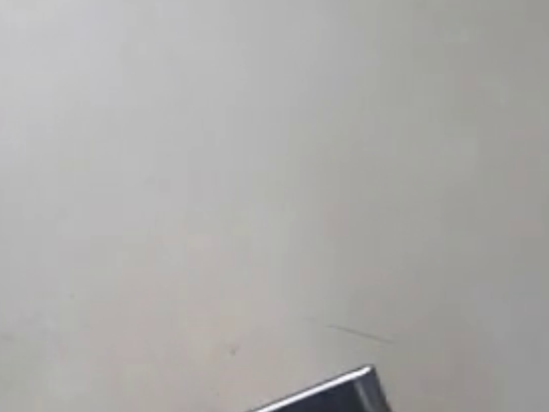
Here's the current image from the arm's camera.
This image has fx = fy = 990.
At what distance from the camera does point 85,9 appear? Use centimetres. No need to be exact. 35 centimeters
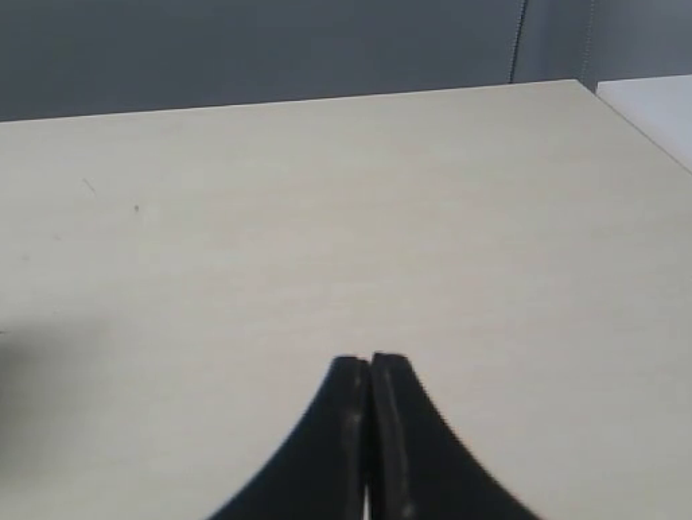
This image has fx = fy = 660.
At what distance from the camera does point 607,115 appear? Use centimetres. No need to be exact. 63 centimeters
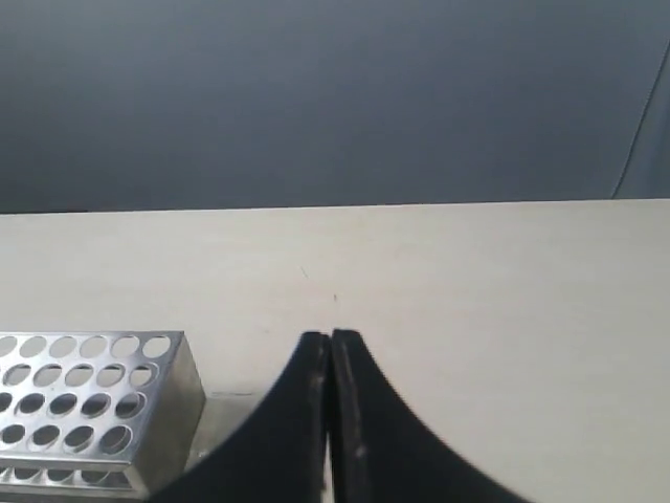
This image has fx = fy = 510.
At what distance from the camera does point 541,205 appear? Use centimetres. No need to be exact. 67 centimeters
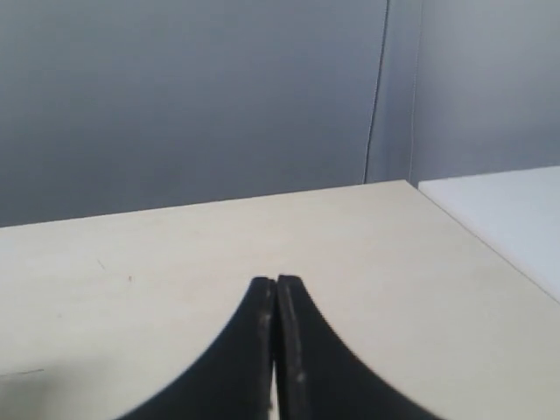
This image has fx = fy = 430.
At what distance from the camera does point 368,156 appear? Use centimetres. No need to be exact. 99 centimeters
